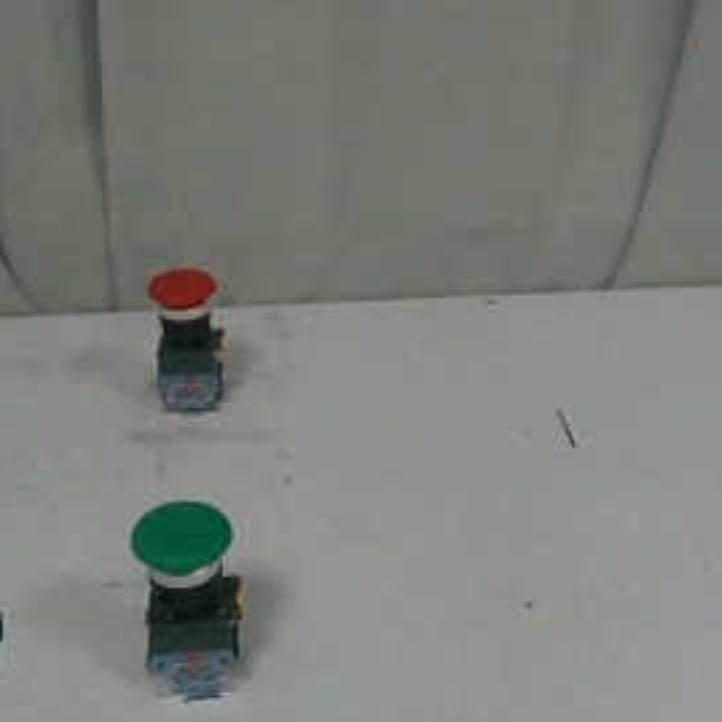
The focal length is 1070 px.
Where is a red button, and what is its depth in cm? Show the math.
Position in the image: (178, 288)
Edge pixels: (148, 289), (216, 289)
Size in pixels = 216 − 148 = 68 px
True size ≈ 3.7 cm
Distance = focal length × true size / size in pixels = 1070 × 3.7 / 68 = 58.2 cm
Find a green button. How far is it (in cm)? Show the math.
Position in the image: (178, 538)
Edge pixels: (132, 539), (232, 539)
Size in pixels = 232 − 132 = 100 px
True size ≈ 3.8 cm
Distance = focal length × true size / size in pixels = 1070 × 3.8 / 100 = 40.7 cm
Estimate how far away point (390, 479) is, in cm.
55.8
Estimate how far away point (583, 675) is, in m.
0.442
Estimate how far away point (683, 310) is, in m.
0.702
